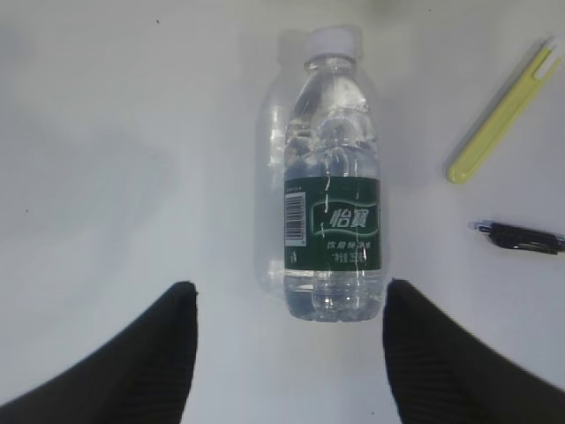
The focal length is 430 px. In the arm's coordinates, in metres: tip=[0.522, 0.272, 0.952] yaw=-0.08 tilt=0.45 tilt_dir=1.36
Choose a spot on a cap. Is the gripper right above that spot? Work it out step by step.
Cap: at (332, 40)
Going straight down, the gripper lands at: (270, 263)
Offset right in the picture ≈ 0.036 m
Offset up in the picture ≈ 0.140 m
Picture right, in the arm's axes = (cos(yaw), sin(yaw)) = (cos(-0.08), sin(-0.08)) = (0.997, -0.080)
Picture up, in the arm's axes = (-sin(yaw), cos(yaw)) = (0.080, 0.997)
Move = offset right × picture right + offset up × picture up = 0.036 × (0.997, -0.080) + 0.140 × (0.080, 0.997) = (0.047, 0.137) m
New position = tip + move = (0.522, 0.272) + (0.047, 0.137) = (0.569, 0.409) m
Distance to move = √(0.047² + 0.137²) = 0.145 m
Lined up (within 0.02 m)? 0.145 ≥ 0.02, so no
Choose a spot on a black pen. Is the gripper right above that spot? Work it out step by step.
Black pen: at (510, 238)
Going straight down, the gripper lands at: (270, 263)
Offset right in the picture ≈ 0.166 m
Offset up in the picture ≈ 0.019 m
Picture right, in the arm's axes = (cos(yaw), sin(yaw)) = (cos(-0.08), sin(-0.08)) = (0.997, -0.080)
Picture up, in the arm's axes = (-sin(yaw), cos(yaw)) = (0.080, 0.997)
Move = offset right × picture right + offset up × picture up = 0.166 × (0.997, -0.080) + 0.019 × (0.080, 0.997) = (0.167, 0.006) m
New position = tip + move = (0.522, 0.272) + (0.167, 0.006) = (0.689, 0.278) m
Distance to move = √(0.167² + 0.006²) = 0.167 m
Lined up (within 0.02 m)? 0.167 ≥ 0.02, so no
